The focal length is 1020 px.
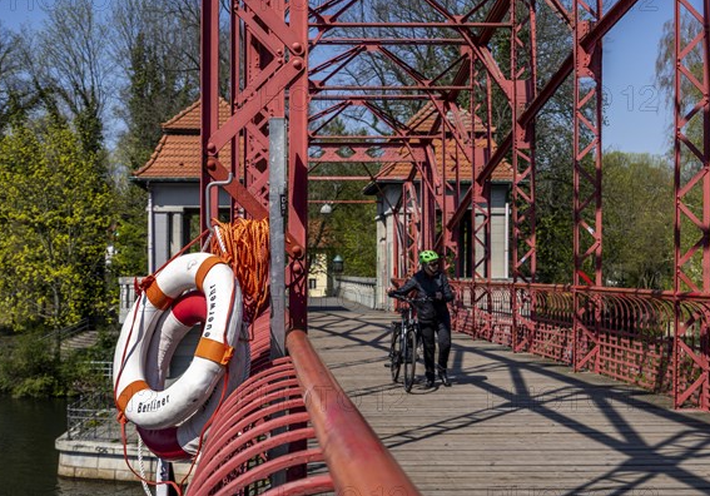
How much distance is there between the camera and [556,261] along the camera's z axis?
36.8 m

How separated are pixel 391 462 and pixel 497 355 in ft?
50.3

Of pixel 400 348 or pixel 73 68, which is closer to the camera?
pixel 400 348

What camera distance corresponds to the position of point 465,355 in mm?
17123

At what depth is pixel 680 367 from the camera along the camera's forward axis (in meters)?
10.7

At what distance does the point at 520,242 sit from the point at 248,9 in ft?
99.4

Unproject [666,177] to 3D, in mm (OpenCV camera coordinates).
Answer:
(18108, -4109, 58879)

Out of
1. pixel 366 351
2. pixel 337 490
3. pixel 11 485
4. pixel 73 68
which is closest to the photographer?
pixel 337 490

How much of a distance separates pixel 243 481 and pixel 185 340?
4.74 metres

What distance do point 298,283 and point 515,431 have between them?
2.92m

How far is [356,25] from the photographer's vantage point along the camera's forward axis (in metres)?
19.1

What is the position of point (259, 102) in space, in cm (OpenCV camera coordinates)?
(-71, -109, 760)

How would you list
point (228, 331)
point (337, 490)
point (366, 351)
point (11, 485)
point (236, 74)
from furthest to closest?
point (11, 485), point (366, 351), point (236, 74), point (228, 331), point (337, 490)

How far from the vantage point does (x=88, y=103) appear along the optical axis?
48.8 metres

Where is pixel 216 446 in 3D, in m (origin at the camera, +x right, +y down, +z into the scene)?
(-0.55, 0.79, 4.04)

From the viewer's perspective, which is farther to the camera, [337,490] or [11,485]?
[11,485]

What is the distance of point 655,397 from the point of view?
1133 centimetres

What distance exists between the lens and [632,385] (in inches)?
492

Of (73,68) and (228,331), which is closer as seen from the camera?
(228,331)

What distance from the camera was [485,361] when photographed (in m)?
15.9

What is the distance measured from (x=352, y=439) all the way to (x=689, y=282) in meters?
8.76

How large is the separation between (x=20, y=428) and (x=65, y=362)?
705 centimetres

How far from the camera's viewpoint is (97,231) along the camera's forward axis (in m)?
44.5
